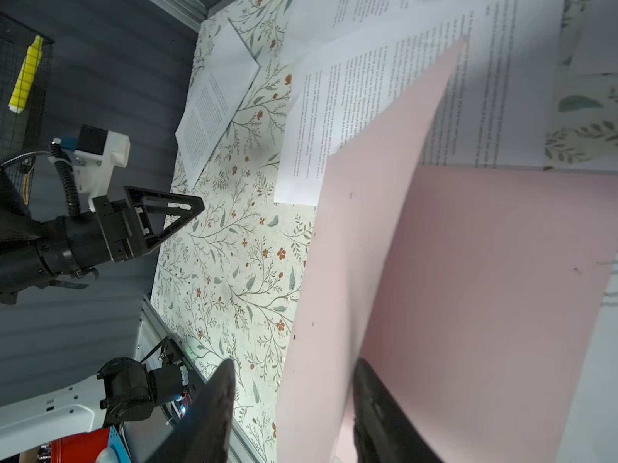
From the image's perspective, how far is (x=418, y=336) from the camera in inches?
10.09

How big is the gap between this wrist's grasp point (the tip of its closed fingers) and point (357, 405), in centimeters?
2.5

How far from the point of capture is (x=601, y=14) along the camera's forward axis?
19.4cm

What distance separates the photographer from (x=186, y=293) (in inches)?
22.35

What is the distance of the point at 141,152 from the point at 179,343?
1.507ft

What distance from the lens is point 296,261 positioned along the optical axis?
36.3 centimetres

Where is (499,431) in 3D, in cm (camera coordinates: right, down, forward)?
(14.7, 14.5, 21.3)

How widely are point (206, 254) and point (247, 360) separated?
0.712 ft

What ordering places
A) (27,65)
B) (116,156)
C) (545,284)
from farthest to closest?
(27,65) > (116,156) > (545,284)

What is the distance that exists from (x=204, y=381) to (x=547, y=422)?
0.495 metres

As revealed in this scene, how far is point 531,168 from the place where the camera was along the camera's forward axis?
0.697 ft

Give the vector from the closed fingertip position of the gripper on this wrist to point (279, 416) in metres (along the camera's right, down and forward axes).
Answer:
(-0.035, 0.183, 0.256)

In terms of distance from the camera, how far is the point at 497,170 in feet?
0.742

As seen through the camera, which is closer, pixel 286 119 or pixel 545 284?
pixel 545 284

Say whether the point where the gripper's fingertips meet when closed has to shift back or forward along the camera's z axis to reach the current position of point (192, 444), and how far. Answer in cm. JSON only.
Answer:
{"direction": "back", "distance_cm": 3.7}

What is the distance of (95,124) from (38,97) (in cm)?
18.6

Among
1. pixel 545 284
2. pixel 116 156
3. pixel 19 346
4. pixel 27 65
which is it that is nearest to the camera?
pixel 545 284

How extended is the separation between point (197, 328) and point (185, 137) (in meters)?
0.432

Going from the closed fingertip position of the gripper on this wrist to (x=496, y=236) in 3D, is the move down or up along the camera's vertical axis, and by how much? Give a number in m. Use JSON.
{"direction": "up", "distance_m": 0.045}

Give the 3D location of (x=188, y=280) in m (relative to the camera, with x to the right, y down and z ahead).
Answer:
(-0.270, 0.102, 0.566)

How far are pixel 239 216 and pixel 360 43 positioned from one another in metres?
0.306

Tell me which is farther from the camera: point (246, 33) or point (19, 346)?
point (19, 346)

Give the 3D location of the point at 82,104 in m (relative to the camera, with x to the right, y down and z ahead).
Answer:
(-0.506, -0.266, 0.545)

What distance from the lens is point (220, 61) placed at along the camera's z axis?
549 millimetres

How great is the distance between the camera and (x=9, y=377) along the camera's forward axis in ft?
1.835

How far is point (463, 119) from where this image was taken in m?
0.244

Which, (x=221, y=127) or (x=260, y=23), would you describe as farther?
(x=221, y=127)
